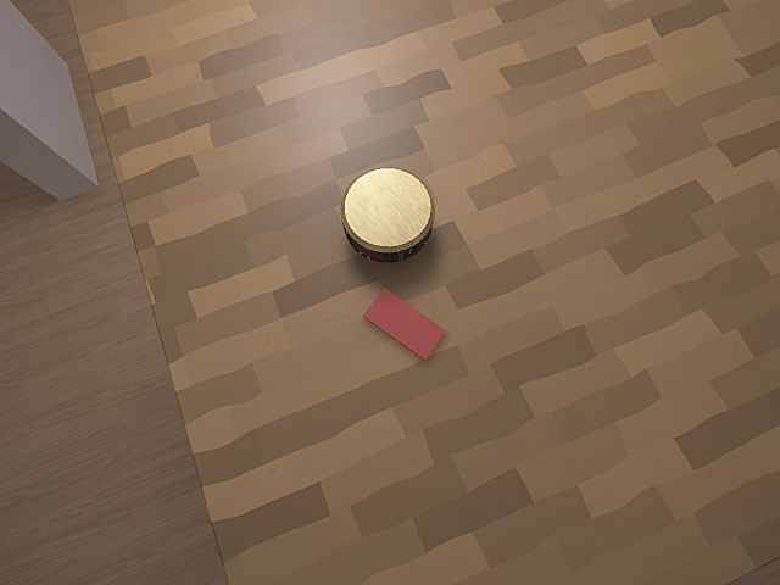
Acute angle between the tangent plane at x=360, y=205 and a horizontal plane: 0°
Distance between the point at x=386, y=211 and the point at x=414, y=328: 0.107m
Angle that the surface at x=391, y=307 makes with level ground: 0°
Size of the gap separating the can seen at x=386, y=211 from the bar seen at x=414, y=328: 0.024m
